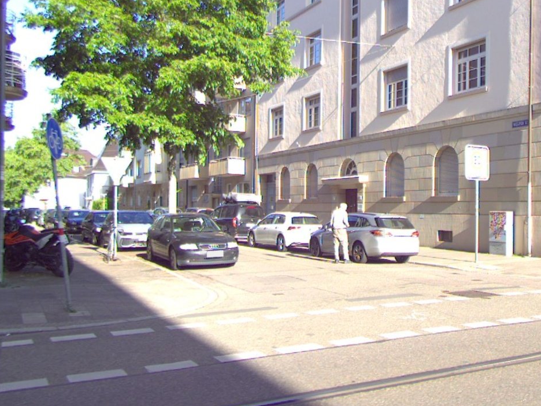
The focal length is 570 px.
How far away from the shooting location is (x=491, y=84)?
1908cm

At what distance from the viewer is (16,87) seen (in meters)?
15.7

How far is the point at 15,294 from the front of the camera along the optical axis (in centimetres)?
954

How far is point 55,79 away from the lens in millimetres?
20443

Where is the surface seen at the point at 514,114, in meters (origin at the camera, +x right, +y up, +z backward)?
(8.04, 2.81, -18.18)

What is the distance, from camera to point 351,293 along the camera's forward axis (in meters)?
9.84

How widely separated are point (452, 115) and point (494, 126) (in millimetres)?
2104

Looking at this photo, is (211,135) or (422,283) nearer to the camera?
(422,283)

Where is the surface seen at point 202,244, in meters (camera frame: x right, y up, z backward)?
(-1.69, -1.01, -14.53)

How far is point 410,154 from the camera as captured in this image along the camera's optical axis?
75.2ft

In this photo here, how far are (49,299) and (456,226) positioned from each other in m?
15.3

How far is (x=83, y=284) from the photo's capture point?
10.9 m

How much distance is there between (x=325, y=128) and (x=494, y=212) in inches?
481

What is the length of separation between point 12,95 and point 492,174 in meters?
15.0

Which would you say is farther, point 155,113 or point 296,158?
point 296,158

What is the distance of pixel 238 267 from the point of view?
14068 mm

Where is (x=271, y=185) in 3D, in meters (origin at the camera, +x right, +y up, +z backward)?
(0.11, 1.04, -36.07)

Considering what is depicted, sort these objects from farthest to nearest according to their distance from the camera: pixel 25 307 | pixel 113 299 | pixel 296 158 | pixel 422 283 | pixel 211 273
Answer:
pixel 296 158 → pixel 211 273 → pixel 422 283 → pixel 113 299 → pixel 25 307

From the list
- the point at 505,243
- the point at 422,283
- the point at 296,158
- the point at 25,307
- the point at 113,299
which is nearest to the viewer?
the point at 25,307

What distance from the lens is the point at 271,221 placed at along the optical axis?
21985 mm

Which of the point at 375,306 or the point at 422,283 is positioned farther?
the point at 422,283

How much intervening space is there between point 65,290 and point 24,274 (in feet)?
7.07

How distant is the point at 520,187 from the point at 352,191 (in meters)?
10.5
